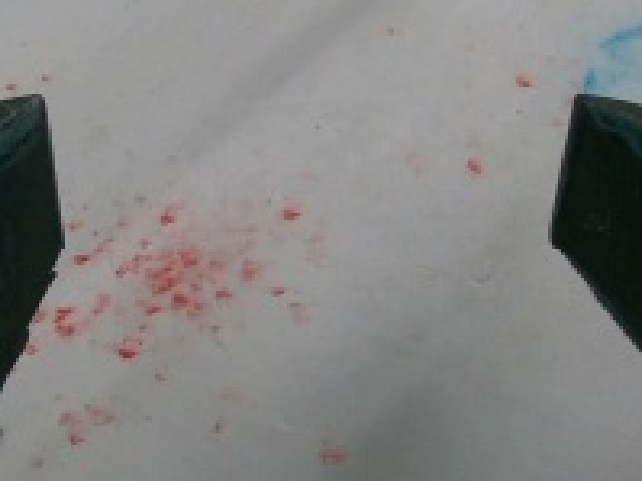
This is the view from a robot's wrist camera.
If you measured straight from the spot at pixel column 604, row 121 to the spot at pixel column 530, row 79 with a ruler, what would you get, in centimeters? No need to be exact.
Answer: Roughly 9 cm in a straight line.
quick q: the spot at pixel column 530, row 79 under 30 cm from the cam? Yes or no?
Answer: yes
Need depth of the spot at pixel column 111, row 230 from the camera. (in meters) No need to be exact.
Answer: 0.18 m.
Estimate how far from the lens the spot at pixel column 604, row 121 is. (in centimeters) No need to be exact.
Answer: About 10 cm from the camera.
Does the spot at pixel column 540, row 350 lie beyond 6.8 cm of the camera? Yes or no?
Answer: yes
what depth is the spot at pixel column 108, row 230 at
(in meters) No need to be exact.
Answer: I'd say 0.18 m.
